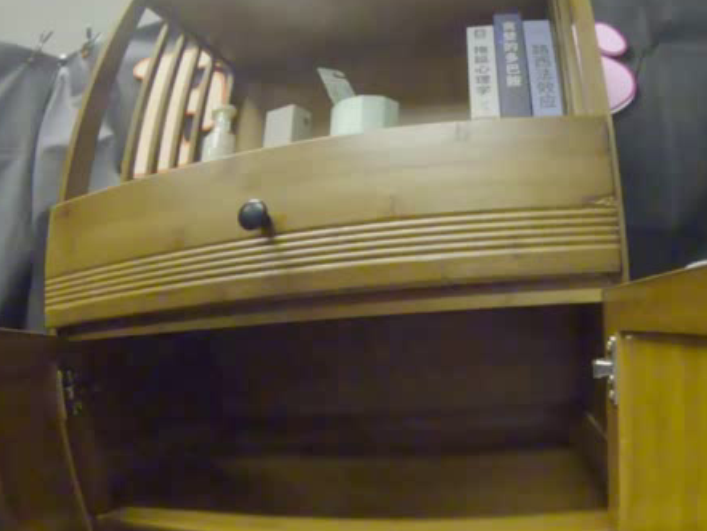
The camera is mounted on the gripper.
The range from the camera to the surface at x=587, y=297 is 0.350 metres.
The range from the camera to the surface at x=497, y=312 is 0.706 metres.
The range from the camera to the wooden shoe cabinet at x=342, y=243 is 0.390 metres.
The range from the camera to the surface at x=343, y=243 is 0.391 metres.
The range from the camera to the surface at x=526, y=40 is 0.609 metres.
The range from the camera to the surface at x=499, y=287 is 0.361 metres.
